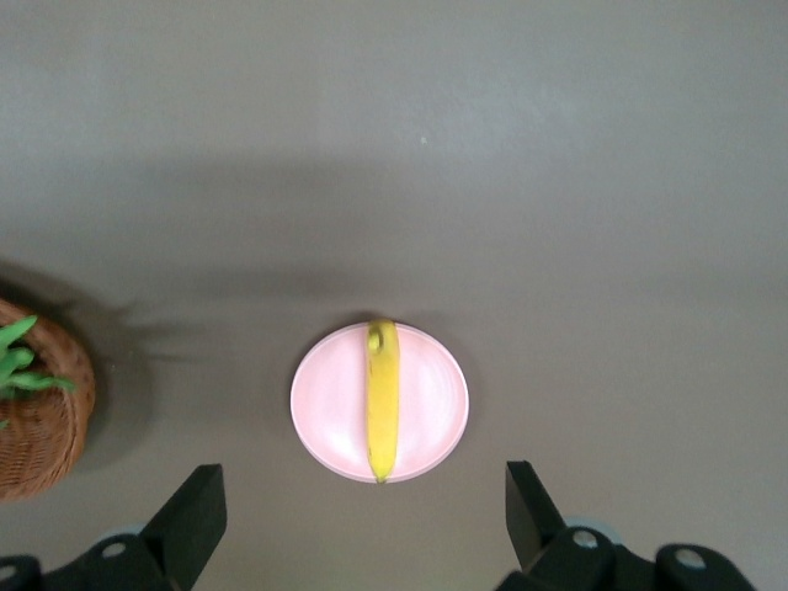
**gripper aperture needed for the banana (meters)?**
around 0.035 m

**At what distance from the camera does the banana appear (meters)?**
around 0.505 m

**Can you tell how far the pink plate is from the camera (meters)?**
around 0.541 m

